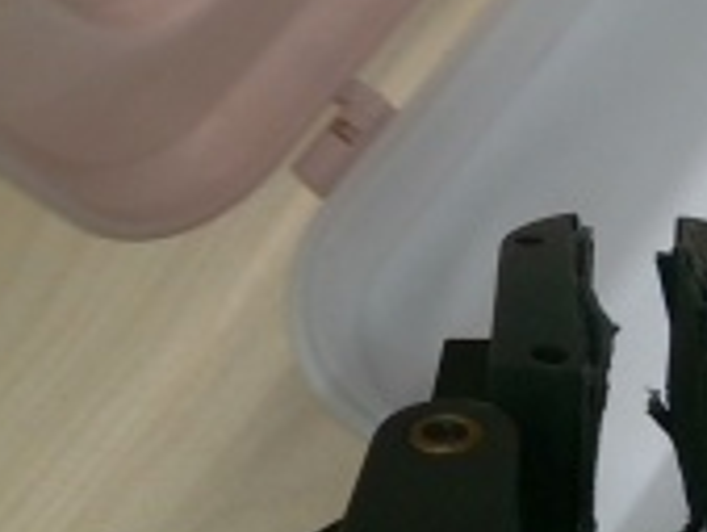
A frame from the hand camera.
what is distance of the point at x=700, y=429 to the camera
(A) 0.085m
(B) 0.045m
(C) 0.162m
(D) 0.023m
(A) 0.085m
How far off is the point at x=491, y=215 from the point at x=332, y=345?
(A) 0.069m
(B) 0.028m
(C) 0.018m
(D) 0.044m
(D) 0.044m
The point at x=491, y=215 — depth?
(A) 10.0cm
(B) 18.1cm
(B) 18.1cm
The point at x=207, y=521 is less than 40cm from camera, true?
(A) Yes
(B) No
(A) Yes
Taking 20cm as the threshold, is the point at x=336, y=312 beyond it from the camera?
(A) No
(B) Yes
(A) No
